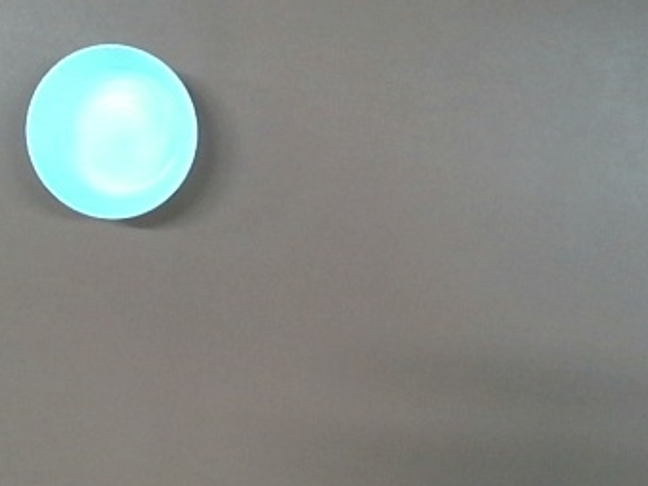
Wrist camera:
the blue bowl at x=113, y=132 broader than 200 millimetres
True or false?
False.
